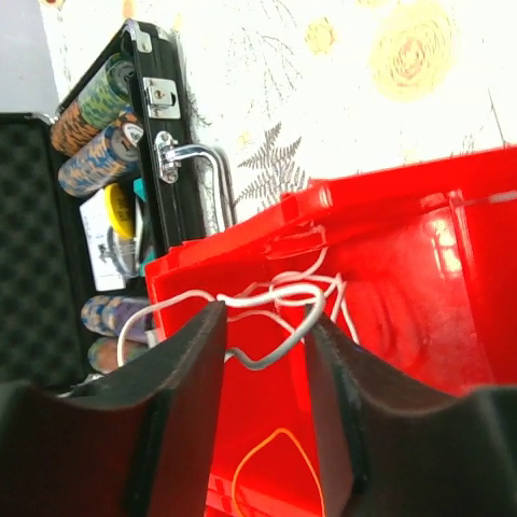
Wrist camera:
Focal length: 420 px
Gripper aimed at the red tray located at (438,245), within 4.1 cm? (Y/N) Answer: N.
